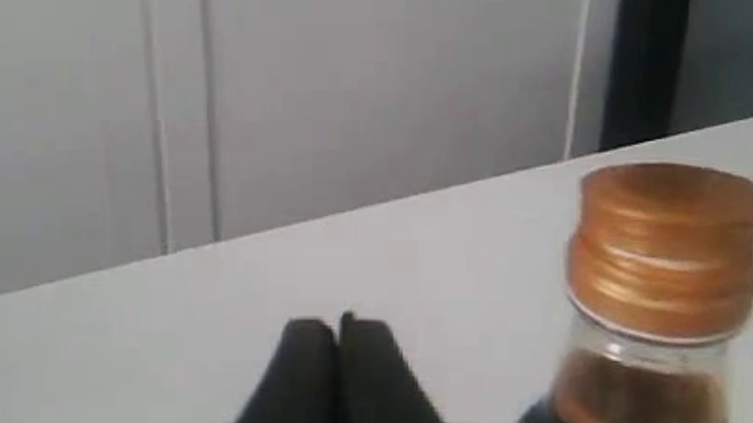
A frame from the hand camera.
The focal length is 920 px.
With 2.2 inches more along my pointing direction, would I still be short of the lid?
Yes
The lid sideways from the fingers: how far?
2.8 inches right
